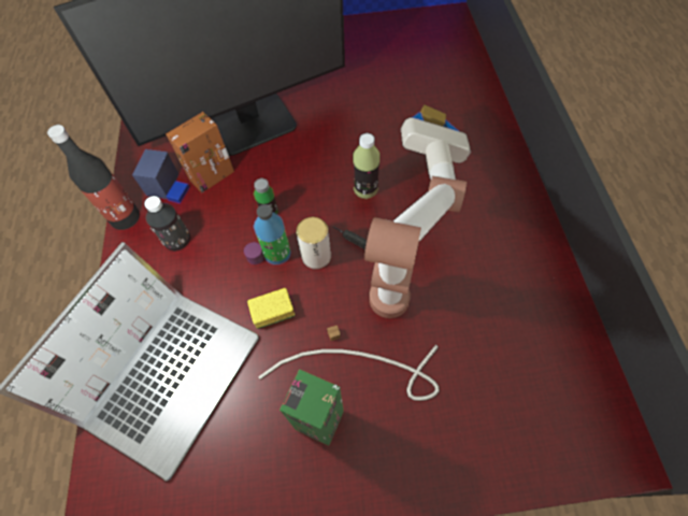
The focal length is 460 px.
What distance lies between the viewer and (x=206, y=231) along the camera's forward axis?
113.3 centimetres

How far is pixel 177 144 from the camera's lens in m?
1.046

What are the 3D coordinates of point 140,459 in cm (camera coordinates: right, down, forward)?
(-38.7, 38.3, 87.6)

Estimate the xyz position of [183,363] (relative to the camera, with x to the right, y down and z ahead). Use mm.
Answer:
(-335, 221, 962)

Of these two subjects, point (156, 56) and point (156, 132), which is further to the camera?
point (156, 132)

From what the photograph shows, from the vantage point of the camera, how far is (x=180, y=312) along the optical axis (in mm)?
1018

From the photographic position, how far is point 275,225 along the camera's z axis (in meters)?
0.969

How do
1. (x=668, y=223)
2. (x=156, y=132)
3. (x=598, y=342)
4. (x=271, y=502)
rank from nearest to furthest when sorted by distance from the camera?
(x=271, y=502) → (x=598, y=342) → (x=156, y=132) → (x=668, y=223)

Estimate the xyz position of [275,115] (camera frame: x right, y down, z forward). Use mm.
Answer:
(-192, -402, 1302)

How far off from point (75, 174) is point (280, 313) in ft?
1.697

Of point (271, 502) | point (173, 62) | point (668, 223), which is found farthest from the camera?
point (668, 223)

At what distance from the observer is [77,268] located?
2.089 m

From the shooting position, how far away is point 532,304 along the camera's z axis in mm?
1015

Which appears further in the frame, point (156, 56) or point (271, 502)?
point (156, 56)

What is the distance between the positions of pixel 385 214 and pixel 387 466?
0.569 metres

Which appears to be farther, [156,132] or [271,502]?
[156,132]

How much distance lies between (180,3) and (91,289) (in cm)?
60.4

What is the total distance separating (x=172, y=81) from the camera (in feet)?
3.539

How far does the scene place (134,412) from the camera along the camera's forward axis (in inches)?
36.14

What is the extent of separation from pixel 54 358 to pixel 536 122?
46.55 inches

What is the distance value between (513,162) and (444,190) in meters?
0.396

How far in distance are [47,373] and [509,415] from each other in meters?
0.861

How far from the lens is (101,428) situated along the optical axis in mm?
906
